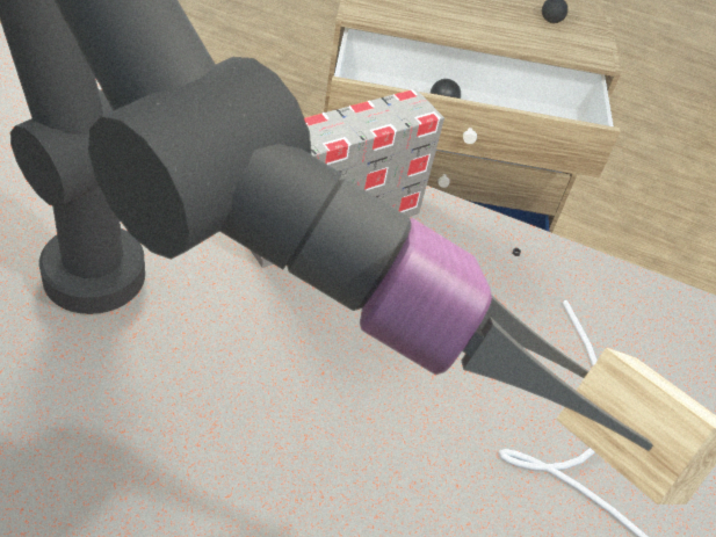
1. Please tell me the depth of the block at pixel (658,420) as seen from the camera. Report lengths in centimetres. A rough figure will do. Answer in a sentence.
Its depth is about 46 cm.
2. At what distance from the camera does pixel (431,161) appear? Report lengths in centimetres. A rough figure will do. Tell me briefly.
101 cm, roughly.
3. I want to know how far pixel (420,171) is from the camera. Report lengths in centimetres. A rough figure will do. Tell me briefly.
101 cm.
4. whats closer to the camera pixel (48,4) or pixel (58,276)
Tell me briefly.
Pixel (48,4).
5. Pixel (137,96) and pixel (360,116): which one is nearer to the camera? Tell me briefly.
pixel (137,96)
